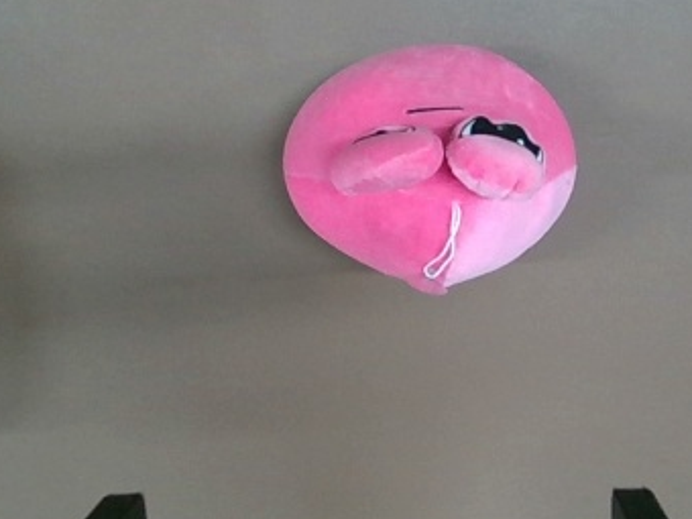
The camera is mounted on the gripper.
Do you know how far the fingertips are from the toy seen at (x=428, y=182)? 28.5 centimetres
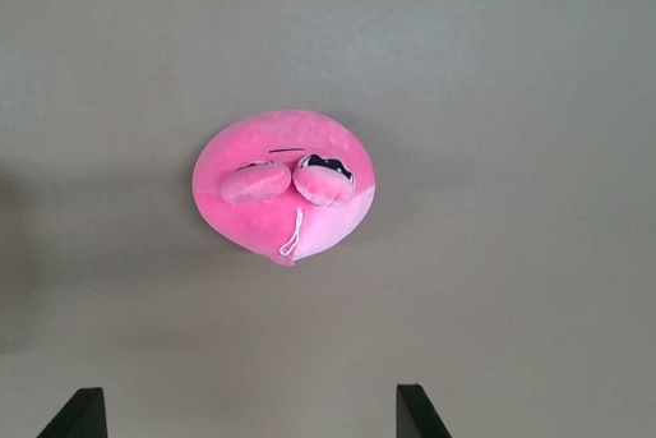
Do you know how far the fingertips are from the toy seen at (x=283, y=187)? 27.0 centimetres
